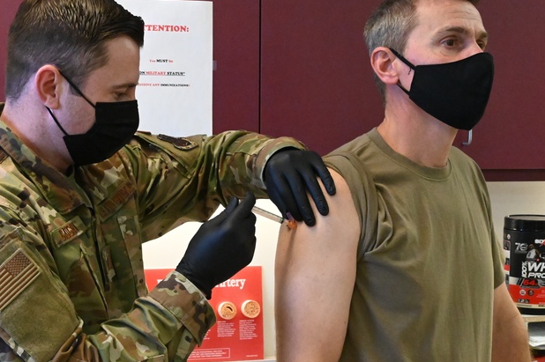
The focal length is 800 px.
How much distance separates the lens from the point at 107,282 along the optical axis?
4.33 ft

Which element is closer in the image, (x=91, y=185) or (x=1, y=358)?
(x=1, y=358)

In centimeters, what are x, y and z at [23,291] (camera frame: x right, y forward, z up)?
(-33, 103, -15)

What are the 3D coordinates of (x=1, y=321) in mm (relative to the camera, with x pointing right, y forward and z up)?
(-354, 1018, -183)

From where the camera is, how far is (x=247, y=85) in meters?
2.16

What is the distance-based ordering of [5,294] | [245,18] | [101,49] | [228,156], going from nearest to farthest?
1. [5,294]
2. [101,49]
3. [228,156]
4. [245,18]

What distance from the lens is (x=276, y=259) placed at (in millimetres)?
1503

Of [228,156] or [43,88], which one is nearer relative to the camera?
[43,88]

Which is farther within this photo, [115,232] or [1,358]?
[115,232]

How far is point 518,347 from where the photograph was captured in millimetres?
1750

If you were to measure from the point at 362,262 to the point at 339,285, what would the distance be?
77 mm

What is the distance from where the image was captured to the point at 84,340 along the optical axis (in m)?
1.09

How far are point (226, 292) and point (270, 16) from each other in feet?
2.93

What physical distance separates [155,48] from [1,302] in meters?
1.18

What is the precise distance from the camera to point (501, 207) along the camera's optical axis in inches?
112

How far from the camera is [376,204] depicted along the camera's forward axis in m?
1.43

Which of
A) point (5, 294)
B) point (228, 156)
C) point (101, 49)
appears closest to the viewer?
point (5, 294)

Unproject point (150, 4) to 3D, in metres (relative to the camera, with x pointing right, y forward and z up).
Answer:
(-0.32, 2.06, 0.46)

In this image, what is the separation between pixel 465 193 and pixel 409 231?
0.70 feet

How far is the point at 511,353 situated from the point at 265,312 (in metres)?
1.00

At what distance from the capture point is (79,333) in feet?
3.58

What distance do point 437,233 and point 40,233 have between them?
725 mm

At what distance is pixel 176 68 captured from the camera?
6.90ft
